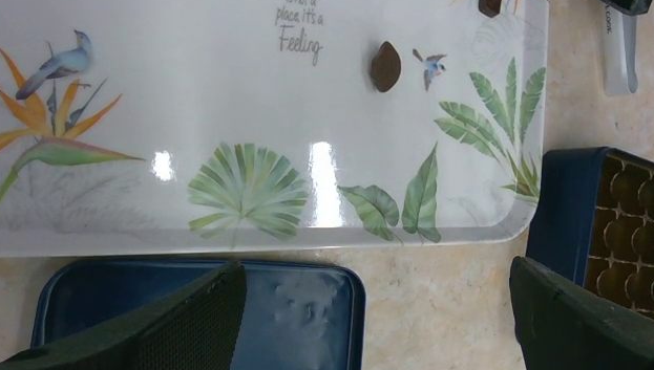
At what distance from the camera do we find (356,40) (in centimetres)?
31.1

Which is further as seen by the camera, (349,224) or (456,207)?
(456,207)

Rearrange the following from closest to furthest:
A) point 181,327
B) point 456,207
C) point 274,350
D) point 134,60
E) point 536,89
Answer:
point 181,327
point 134,60
point 274,350
point 456,207
point 536,89

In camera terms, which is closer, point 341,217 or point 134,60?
point 134,60

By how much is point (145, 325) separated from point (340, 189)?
221 millimetres

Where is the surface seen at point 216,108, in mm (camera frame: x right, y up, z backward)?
(-63, 44, -276)

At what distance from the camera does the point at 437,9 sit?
0.34 metres

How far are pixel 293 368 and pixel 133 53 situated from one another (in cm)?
21.2

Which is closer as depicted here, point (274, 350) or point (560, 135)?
point (274, 350)

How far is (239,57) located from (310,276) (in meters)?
0.14

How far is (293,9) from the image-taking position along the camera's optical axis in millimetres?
293

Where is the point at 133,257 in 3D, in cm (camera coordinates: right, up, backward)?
(-10.6, -4.1, -26.3)

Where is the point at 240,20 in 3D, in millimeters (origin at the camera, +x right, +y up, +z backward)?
(-50, 97, -281)

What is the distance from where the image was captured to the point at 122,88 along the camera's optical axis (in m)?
0.26

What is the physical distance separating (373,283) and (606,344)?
0.820ft

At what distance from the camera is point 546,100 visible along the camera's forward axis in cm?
39.6

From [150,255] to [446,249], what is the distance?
21.2 cm

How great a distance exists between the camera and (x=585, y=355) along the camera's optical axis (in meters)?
0.09

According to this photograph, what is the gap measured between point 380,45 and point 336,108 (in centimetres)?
5.7

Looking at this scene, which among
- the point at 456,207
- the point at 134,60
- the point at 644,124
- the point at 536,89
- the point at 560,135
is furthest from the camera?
the point at 644,124

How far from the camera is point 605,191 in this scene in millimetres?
365

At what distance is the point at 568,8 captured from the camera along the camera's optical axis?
406 mm

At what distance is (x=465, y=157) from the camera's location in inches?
13.82
